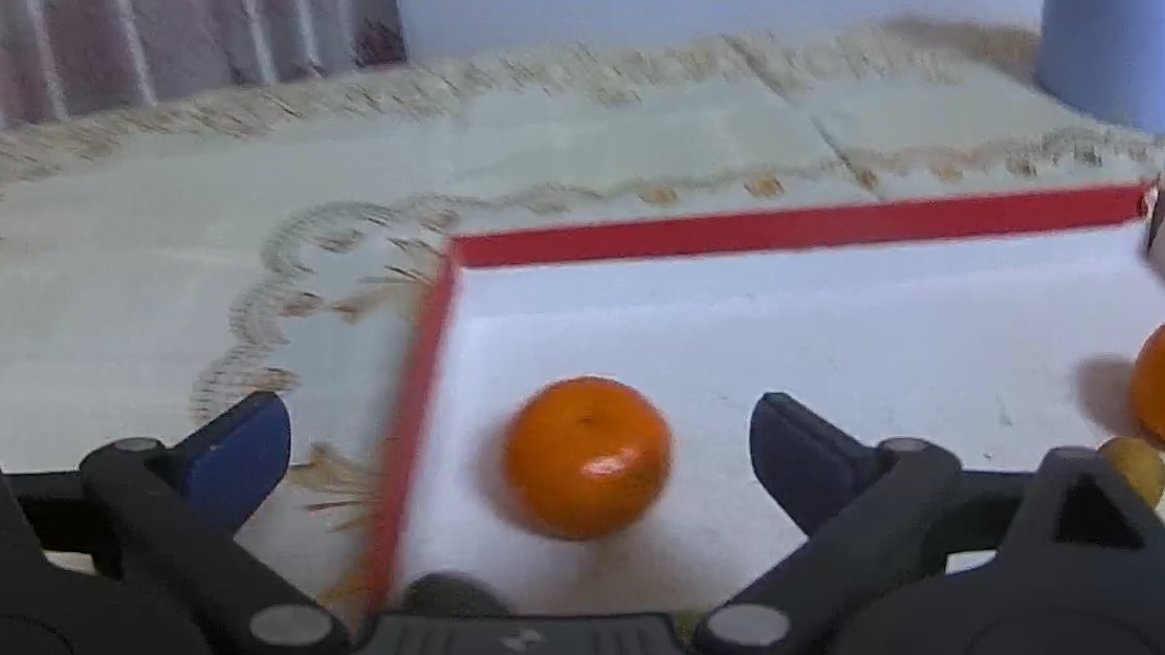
Q1. What width must the gripper clear to close on the small orange at pixel (x=586, y=453)? Say it as you would aloud.
A1. Forty-three millimetres

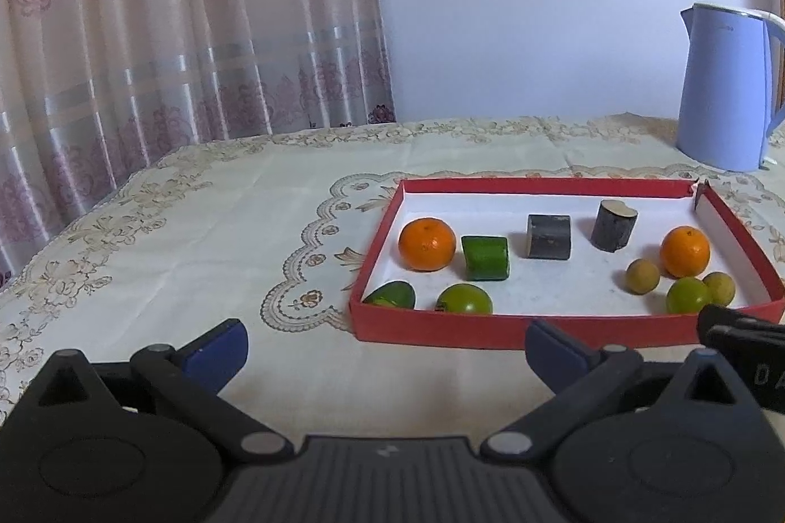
Q2. What width must the gripper clear to close on the orange at pixel (x=425, y=240)? Say it as you would aloud.
A2. Forty-four millimetres

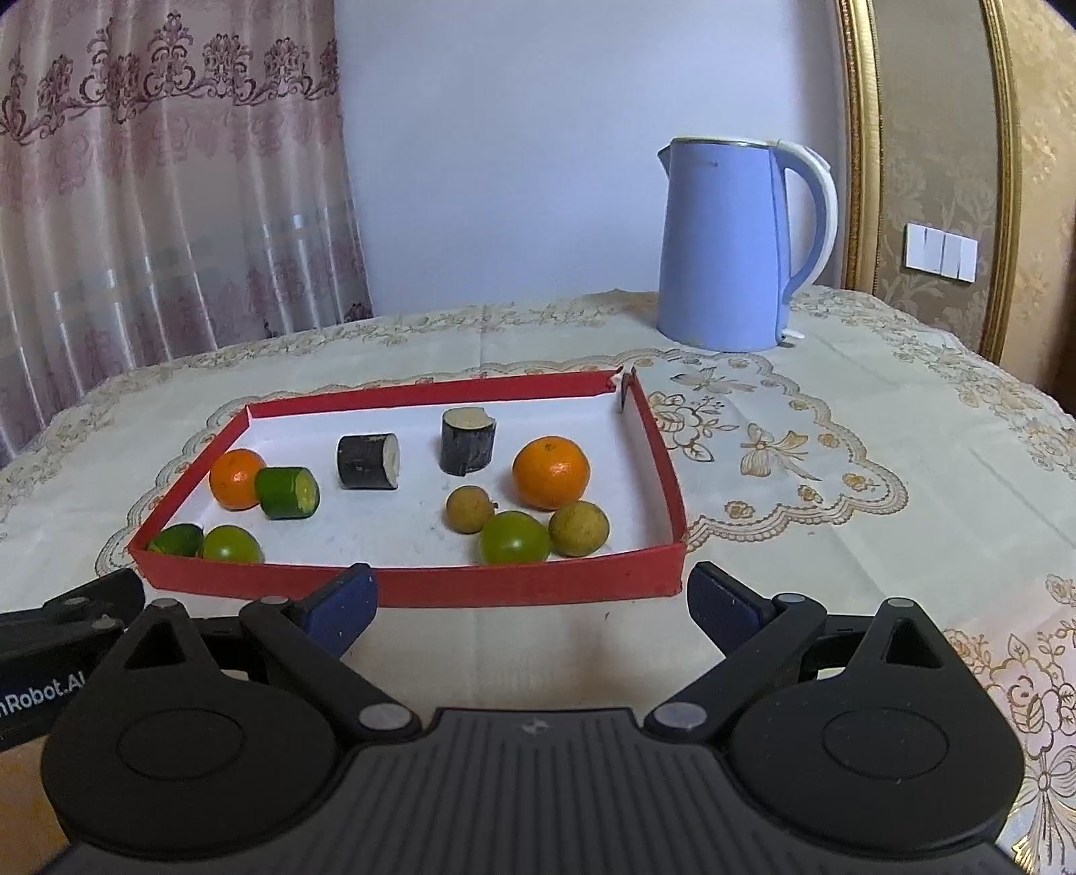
Q3. What width must the gripper clear to close on the dark cut cylinder at pixel (x=469, y=429)? Say it as you would aloud.
A3. Thirty-three millimetres

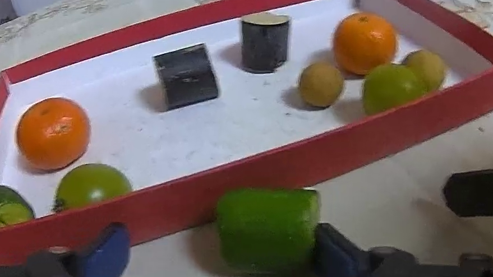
Q4. What width must the gripper clear to close on the green fruit at pixel (x=266, y=229)? Say it as you would aloud.
A4. Thirty-four millimetres

